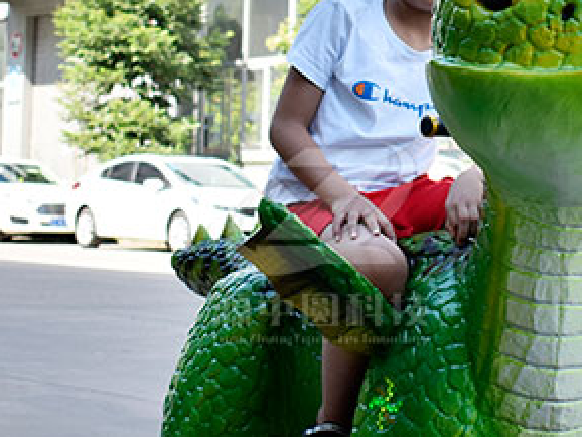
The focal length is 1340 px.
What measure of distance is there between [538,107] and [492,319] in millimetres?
465

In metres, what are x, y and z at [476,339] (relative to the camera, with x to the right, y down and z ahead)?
(0.32, 0.21, 2.31)

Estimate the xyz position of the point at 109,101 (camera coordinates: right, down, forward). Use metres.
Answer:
(-2.95, -1.90, 21.98)

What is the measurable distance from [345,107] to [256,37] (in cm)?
2013

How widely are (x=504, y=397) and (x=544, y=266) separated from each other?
263 mm

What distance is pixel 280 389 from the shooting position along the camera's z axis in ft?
9.58

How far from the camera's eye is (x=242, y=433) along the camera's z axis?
2.92 m

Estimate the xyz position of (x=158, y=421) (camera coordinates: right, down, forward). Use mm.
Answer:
(-556, 852, 5629)

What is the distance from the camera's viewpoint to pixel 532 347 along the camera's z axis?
221 cm

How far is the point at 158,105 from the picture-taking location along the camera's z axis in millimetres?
22477

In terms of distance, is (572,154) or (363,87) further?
(363,87)

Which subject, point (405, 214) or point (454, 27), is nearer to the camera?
point (454, 27)

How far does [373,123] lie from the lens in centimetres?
284

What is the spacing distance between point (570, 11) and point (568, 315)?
1.67 ft

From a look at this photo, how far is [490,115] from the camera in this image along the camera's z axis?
198cm

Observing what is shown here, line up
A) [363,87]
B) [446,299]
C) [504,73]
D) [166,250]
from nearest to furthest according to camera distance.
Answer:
[504,73]
[446,299]
[363,87]
[166,250]

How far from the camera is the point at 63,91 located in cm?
2292

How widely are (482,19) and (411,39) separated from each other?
2.95 ft

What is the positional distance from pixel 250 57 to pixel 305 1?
4.09 meters

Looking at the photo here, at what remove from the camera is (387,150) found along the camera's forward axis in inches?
113

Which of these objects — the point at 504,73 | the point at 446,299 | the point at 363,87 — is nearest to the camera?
the point at 504,73

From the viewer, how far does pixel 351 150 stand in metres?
2.85

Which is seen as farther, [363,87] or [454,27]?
[363,87]
